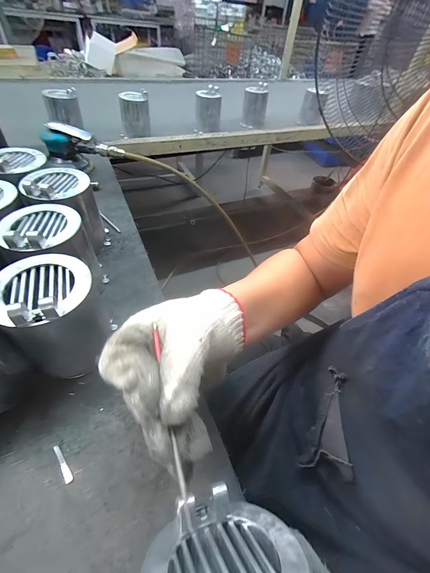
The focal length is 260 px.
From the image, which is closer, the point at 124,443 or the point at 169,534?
the point at 169,534

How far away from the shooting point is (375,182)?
0.866 feet

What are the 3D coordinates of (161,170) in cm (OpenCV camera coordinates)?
(-36.3, -78.0, 173.0)

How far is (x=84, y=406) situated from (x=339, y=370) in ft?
0.99

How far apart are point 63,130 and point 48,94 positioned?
21.8 centimetres

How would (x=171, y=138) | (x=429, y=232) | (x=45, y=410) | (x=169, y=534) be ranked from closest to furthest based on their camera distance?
(x=169, y=534)
(x=429, y=232)
(x=45, y=410)
(x=171, y=138)

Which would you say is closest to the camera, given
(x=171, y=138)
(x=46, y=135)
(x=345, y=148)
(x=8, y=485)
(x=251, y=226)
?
(x=8, y=485)

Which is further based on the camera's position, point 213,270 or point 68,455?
point 213,270

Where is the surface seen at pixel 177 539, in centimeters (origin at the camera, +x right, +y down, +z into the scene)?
(-2.2, 15.2, 15.4)

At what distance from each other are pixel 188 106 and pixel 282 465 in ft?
4.77

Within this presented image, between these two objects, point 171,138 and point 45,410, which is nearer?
point 45,410

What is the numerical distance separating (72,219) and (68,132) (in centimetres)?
34.4

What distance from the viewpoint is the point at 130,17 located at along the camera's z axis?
5.566 ft

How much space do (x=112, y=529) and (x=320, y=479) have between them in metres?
0.26

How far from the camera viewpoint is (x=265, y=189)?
6.221 ft

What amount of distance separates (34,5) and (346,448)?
7.874 ft

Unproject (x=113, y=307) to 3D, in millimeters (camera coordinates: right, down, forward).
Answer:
(-144, 29, 364)

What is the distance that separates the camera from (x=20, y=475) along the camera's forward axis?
229 mm

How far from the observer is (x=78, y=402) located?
0.907 ft

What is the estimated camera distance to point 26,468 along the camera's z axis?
234 mm

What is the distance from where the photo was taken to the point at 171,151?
0.79 m

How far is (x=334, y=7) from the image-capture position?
58.9cm

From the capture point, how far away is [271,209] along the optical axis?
176.1cm
